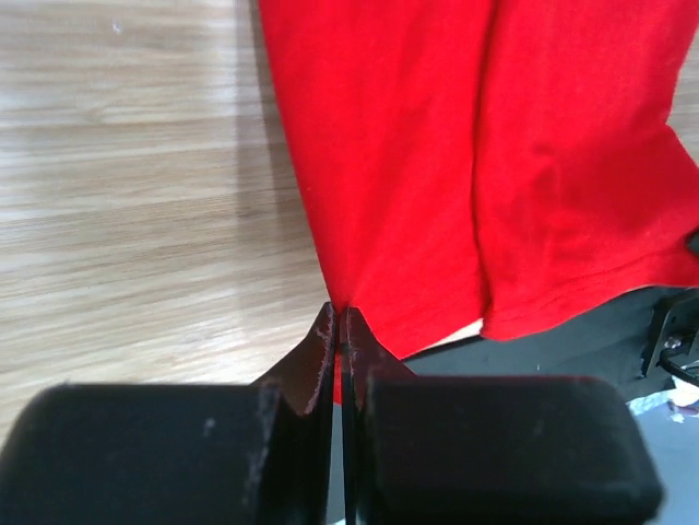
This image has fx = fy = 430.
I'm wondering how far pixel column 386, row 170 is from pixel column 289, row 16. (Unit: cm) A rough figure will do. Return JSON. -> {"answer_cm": 7}
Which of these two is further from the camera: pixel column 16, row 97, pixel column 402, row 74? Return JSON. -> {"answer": "pixel column 402, row 74"}
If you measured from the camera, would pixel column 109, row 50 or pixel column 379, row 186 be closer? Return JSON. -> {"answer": "pixel column 109, row 50"}
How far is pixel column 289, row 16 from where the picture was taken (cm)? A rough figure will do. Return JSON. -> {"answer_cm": 14}
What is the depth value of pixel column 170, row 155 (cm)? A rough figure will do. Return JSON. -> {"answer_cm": 15}
